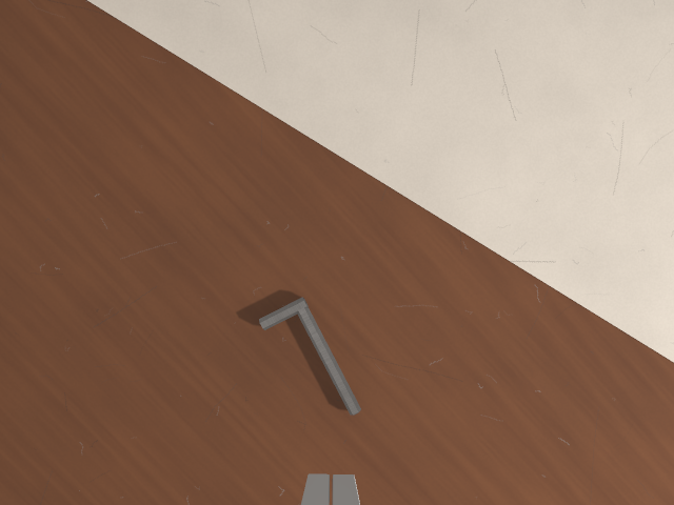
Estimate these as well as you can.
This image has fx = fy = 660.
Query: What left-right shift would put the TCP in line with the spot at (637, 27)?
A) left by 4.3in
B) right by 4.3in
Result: B)
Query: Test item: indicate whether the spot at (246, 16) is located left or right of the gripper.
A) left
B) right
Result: A)
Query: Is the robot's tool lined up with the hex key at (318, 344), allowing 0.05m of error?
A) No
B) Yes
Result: B)
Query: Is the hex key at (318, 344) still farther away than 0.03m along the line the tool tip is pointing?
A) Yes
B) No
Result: A)
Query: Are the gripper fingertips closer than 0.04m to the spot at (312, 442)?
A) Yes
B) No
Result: B)
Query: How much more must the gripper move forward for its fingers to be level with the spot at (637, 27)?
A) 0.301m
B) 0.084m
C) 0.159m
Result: B)
